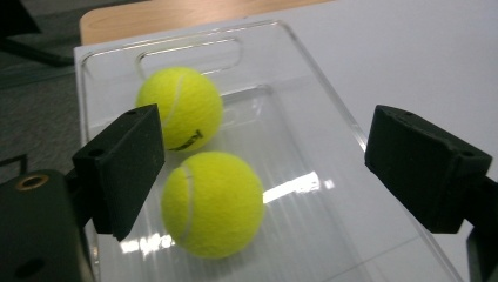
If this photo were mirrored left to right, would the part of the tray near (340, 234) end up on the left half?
yes

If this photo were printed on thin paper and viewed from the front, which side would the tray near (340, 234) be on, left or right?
right

